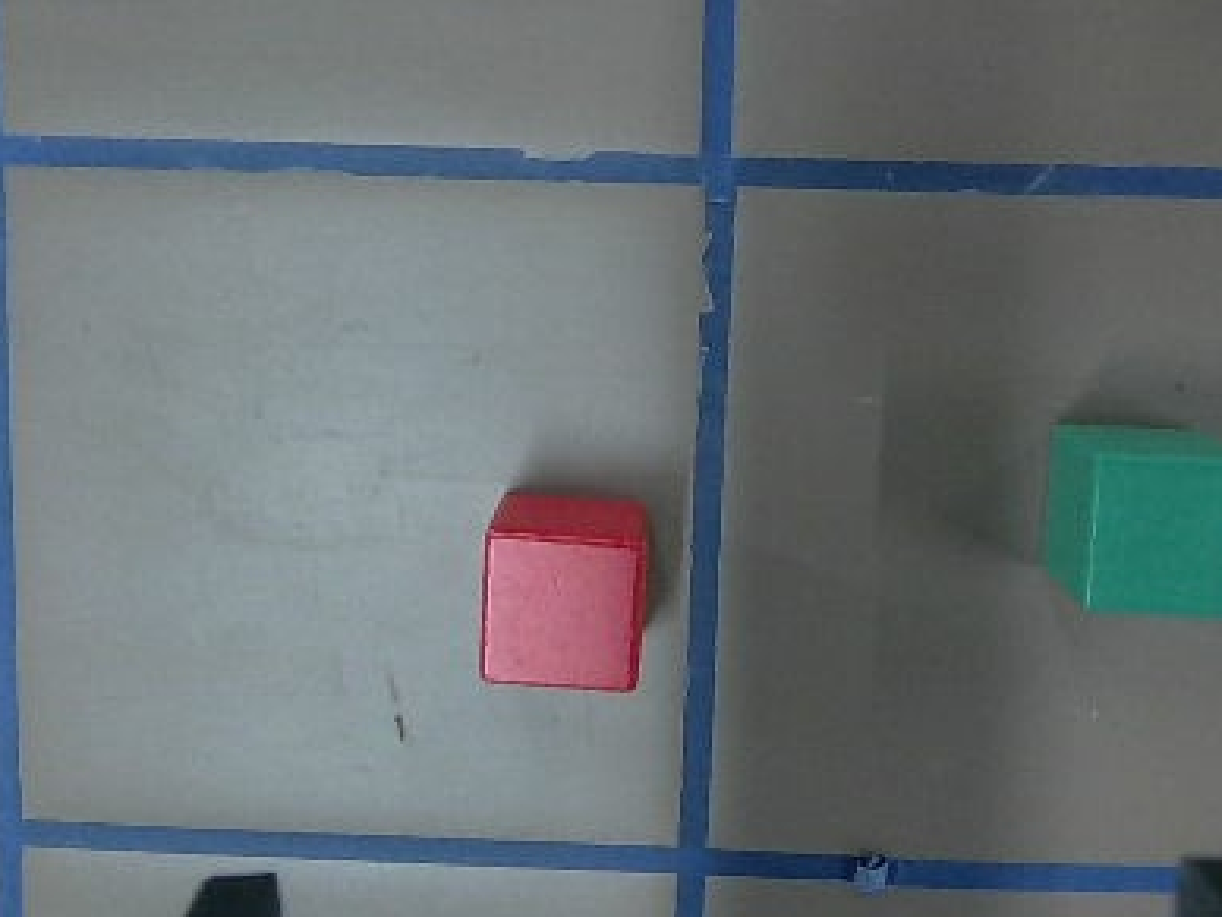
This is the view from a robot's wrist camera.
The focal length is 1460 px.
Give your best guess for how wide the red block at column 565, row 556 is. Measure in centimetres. I'd say 4.8 centimetres.
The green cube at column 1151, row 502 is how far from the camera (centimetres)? It's 43.3 centimetres away.
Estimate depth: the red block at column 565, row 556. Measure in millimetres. Depth: 442 millimetres.
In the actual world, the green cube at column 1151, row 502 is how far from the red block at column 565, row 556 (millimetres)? About 175 millimetres.
